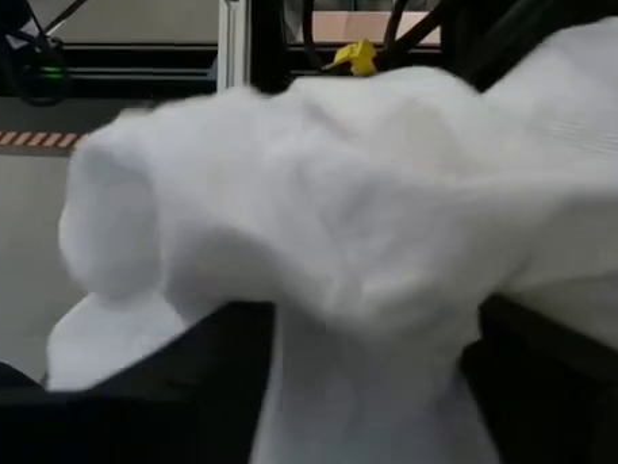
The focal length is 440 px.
Give me the range from the camera to point [463, 282].
A) 15.5 centimeters B) 8.9 centimeters C) 5.1 centimeters D) 27.0 centimeters
B)
From the camera, how far is point [244, 15]?
A) 118.4 centimeters B) 30.5 centimeters C) 233.3 centimeters D) 60.1 centimeters
B)
Let me know the depth of point [245, 294].
A) 9.5 centimeters B) 18.7 centimeters
A)
I'd like the distance from the camera to point [218, 414].
A) 2.7 centimeters B) 4.3 centimeters C) 6.7 centimeters D) 10.6 centimeters
C)
I'm checking: point [610, 245] further than 4 centimeters from the camera?
A) No B) Yes
B)
Depth of point [361, 279] from the viewer?
A) 17.9 centimeters B) 9.1 centimeters
B)
Report the point-to-point distance between point [361, 279] and point [218, 414].
A) 8.3 centimeters B) 3.9 centimeters
B)
Give an estimate of the distance between point [244, 15] and point [610, 245].
A) 16.6 centimeters B) 28.6 centimeters C) 84.5 centimeters D) 49.1 centimeters
B)
